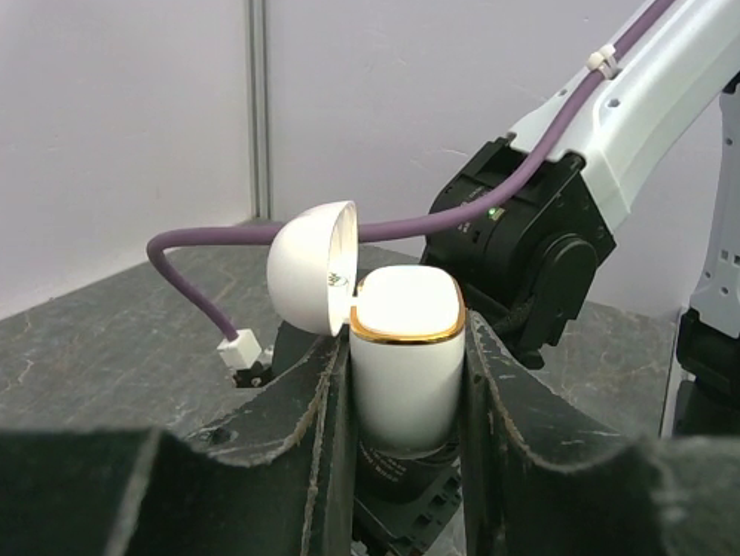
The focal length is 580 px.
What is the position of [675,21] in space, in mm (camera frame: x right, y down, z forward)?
(152, -128, 272)

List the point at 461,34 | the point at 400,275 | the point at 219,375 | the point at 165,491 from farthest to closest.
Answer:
the point at 461,34 → the point at 219,375 → the point at 400,275 → the point at 165,491

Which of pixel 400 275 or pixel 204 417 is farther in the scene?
pixel 204 417

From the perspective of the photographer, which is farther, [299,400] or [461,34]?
[461,34]

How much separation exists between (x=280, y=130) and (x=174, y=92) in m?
0.200

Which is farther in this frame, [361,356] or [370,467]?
[370,467]

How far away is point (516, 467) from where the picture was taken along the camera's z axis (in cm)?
6.3

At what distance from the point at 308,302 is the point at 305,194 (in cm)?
93.8

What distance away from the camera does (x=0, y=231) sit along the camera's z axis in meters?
0.711

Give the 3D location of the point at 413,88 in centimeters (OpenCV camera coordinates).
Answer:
(6.7, -28.6, 86.5)

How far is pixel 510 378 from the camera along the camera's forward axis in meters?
0.100

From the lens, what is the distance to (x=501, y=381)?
9.9 cm

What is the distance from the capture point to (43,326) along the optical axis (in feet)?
2.281

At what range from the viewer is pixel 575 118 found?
271 mm

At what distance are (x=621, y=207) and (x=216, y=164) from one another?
813 millimetres

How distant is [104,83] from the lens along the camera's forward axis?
0.771 meters

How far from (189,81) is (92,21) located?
17.0cm

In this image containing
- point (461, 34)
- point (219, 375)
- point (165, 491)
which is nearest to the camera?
point (165, 491)

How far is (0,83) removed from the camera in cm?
66.7

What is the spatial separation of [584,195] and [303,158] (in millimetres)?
804

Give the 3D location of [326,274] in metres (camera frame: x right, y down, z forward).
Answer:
(-0.008, -0.001, 0.114)

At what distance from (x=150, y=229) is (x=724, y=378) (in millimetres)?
772

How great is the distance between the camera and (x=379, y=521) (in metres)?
0.311
